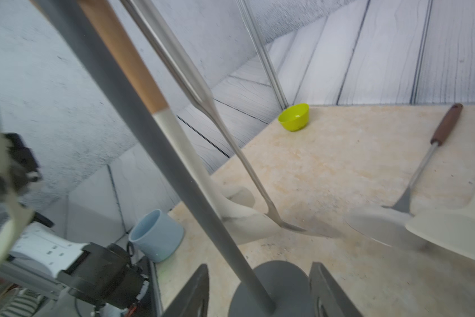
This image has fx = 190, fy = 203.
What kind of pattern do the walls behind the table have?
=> They have a pale wood-plank look with dark lines between the boards.
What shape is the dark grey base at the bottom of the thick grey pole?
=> Round, like a disc
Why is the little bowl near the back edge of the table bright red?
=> It isn't red; the little bowl is yellow-green.
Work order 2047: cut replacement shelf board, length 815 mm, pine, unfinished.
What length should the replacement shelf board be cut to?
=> 815 mm
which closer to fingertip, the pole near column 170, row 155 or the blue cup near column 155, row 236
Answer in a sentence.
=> Comparing distances from the fingertips to the pole near column 170, row 155 and to the blue cup near column 155, row 236, the shorter one belongs to the pole.
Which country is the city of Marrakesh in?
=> Marrakesh is in Morocco.
